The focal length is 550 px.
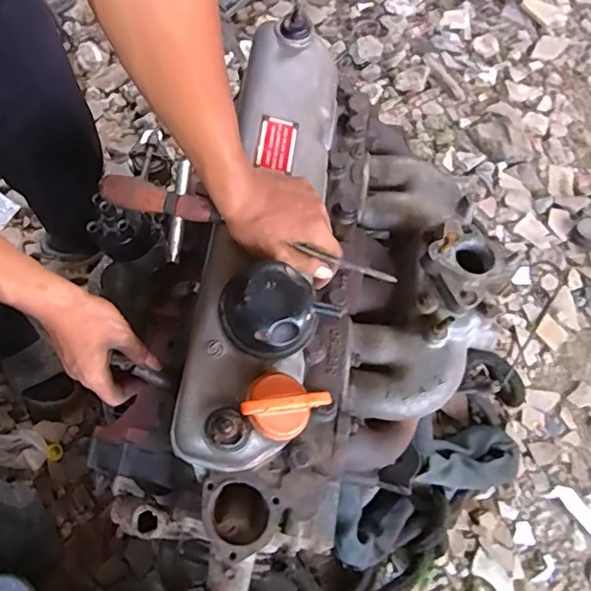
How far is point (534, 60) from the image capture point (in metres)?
1.492

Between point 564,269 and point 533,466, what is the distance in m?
0.421

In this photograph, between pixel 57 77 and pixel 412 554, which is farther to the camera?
pixel 412 554

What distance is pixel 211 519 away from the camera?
1.658 feet

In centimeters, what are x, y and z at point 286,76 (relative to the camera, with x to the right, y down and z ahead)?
(-1.6, -23.3, 58.0)

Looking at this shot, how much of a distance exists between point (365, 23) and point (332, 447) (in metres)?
1.284

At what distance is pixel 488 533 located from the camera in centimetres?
99.7

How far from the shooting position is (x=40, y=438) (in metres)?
0.969

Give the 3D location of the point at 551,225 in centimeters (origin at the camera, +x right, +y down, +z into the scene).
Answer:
(51.7, -15.2, 129.1)

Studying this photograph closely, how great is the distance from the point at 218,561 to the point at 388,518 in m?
0.428

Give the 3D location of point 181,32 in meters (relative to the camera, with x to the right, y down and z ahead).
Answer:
(-0.071, -0.160, 0.318)

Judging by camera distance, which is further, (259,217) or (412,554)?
(412,554)

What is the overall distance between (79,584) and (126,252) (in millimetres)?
622

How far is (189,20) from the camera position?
0.315 m

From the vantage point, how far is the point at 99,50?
1324mm

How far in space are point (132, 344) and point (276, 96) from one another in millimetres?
294

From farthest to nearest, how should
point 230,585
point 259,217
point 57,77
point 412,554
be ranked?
point 412,554 > point 57,77 > point 230,585 > point 259,217

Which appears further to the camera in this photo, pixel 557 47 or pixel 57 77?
pixel 557 47

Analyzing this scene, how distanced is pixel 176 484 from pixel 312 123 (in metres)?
0.420

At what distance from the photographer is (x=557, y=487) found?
1049 mm

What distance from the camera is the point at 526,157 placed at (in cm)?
135.2

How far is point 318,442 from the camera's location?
54.6cm

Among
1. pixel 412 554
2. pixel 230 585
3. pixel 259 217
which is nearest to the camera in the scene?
pixel 259 217
